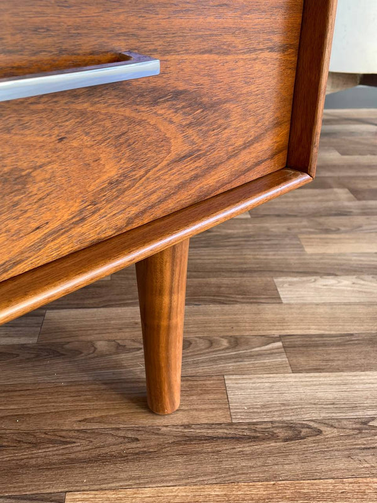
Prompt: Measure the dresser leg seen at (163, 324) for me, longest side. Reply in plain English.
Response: Roughly 5.9 in at its longest.

